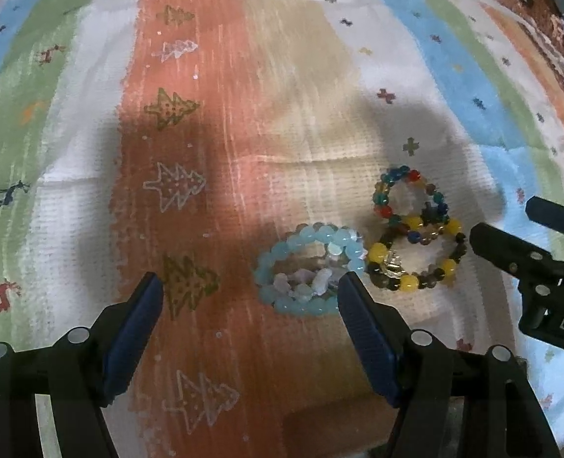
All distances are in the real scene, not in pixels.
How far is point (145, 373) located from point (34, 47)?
13.71 inches

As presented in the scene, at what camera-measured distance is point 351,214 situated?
0.688ft

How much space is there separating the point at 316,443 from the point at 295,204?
161 millimetres

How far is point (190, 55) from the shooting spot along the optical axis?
0.739ft

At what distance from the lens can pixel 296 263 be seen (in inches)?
7.53

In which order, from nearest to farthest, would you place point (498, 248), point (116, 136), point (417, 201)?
point (498, 248), point (116, 136), point (417, 201)

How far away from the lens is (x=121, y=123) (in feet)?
0.634

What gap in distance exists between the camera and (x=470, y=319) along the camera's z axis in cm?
20.0

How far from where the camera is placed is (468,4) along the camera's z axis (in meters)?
0.403

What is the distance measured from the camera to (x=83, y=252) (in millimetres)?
162

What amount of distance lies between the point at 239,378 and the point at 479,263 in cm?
20.4

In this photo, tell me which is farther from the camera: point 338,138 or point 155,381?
point 338,138

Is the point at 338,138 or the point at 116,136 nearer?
the point at 116,136

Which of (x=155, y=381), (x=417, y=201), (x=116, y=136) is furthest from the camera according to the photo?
(x=417, y=201)

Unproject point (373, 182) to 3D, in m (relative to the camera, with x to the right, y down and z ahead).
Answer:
(0.070, -0.034, 0.220)

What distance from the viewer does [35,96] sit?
0.188m

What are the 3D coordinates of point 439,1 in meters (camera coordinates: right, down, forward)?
(0.297, -0.387, 0.367)

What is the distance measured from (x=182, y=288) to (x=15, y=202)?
0.148 meters

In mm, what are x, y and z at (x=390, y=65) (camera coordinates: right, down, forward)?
(117, -165, 266)

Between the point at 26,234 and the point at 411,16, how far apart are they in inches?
19.63

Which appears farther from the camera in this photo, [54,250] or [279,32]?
[279,32]

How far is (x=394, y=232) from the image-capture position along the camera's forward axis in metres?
0.211

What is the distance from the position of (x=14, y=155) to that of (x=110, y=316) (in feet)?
0.678
